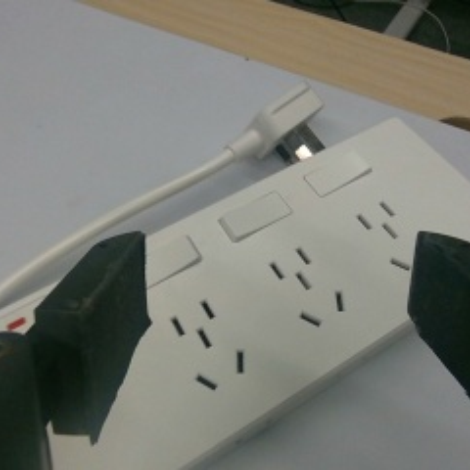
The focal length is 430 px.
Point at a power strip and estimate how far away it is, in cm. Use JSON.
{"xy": [279, 277], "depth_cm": 16.6}
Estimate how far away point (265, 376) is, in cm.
14.7
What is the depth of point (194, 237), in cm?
17.6
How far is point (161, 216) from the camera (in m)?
0.213
